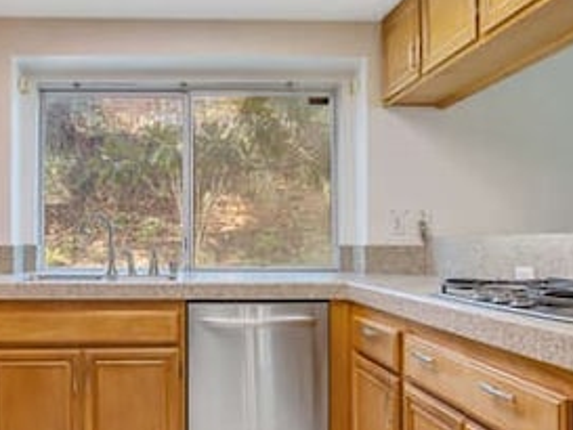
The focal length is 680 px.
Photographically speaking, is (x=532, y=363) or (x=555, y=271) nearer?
(x=532, y=363)

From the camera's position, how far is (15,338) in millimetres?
2529

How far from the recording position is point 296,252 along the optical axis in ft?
11.6

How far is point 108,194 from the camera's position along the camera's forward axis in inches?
134

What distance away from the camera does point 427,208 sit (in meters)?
3.37

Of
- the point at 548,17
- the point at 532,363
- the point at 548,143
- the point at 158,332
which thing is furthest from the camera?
the point at 548,143

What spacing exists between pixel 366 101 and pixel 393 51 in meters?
0.27

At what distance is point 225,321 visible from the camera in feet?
8.80

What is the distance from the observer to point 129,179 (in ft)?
11.2

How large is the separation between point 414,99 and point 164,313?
1.53 metres

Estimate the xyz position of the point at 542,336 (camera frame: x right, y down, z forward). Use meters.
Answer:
(0.46, 0.22, 1.32)

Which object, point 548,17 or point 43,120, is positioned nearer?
point 548,17

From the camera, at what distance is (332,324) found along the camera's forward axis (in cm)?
275

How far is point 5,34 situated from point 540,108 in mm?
2451

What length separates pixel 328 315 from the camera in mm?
2750

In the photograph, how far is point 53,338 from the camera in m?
2.56

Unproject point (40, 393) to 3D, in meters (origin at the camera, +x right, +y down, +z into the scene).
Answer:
(-0.96, 0.70, 2.54)

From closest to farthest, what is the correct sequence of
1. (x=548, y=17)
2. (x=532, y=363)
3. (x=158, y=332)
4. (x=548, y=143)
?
(x=532, y=363) < (x=548, y=17) < (x=158, y=332) < (x=548, y=143)

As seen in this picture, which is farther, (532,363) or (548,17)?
(548,17)

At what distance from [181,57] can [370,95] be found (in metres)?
0.92

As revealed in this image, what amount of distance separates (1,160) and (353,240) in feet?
5.76

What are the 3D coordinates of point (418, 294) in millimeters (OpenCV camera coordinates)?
(377, 237, 2084)

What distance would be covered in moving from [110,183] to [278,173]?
863mm
